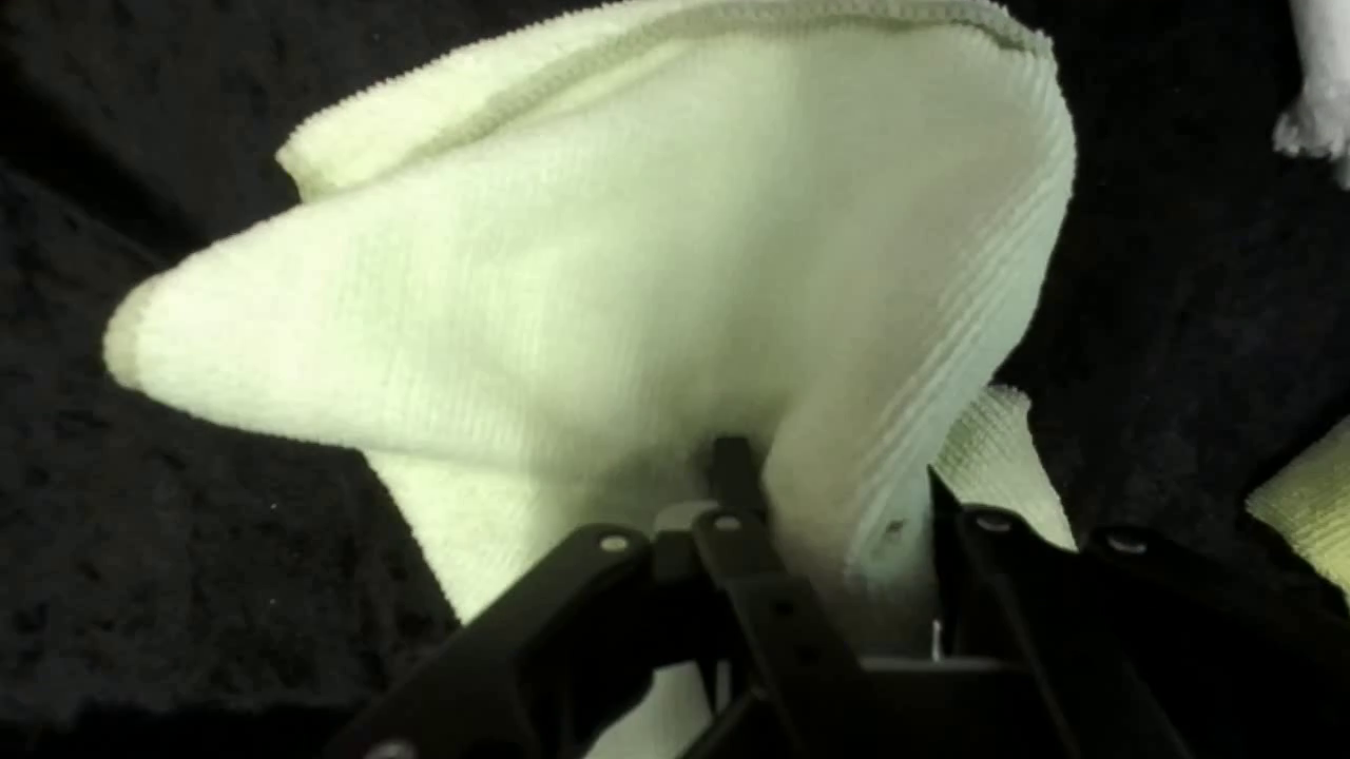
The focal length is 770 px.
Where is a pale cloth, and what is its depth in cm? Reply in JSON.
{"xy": [655, 286], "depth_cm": 15.4}
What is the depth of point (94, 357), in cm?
18.7
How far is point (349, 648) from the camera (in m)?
0.211
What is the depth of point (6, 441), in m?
0.193
